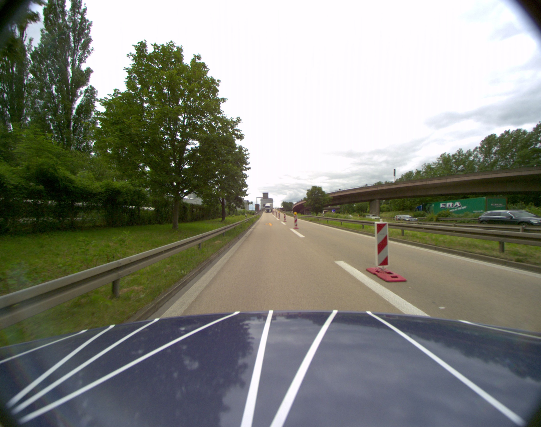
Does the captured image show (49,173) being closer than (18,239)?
No

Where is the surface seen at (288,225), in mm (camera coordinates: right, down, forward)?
(2007, 1206, 22995)

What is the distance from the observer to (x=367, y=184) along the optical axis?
48316mm

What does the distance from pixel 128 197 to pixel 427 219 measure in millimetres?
37775

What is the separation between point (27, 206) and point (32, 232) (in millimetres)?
1177

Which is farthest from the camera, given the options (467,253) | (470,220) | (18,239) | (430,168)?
(430,168)

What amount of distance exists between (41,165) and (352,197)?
57.3 m

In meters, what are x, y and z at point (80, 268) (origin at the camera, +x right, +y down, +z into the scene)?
(-5.18, 1.43, 5.16)

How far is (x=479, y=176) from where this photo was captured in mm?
34635

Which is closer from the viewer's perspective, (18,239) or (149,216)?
(18,239)

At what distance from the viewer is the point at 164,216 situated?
1850 cm

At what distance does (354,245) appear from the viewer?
9.32 m

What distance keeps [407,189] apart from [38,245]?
5512cm

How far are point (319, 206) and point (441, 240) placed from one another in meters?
36.1

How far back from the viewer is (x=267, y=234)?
14.5 meters

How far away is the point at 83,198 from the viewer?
10.5 metres

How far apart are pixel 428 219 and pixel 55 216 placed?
39.8 meters

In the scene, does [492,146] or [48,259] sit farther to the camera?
[492,146]

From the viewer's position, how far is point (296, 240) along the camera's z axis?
37.8ft

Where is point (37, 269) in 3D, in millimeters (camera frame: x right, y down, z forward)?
(-5579, 1275, 4527)

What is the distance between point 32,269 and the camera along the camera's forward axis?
4.58 meters

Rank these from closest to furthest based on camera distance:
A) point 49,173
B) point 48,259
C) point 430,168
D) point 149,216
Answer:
point 48,259
point 49,173
point 149,216
point 430,168

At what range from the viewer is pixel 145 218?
16.0 metres
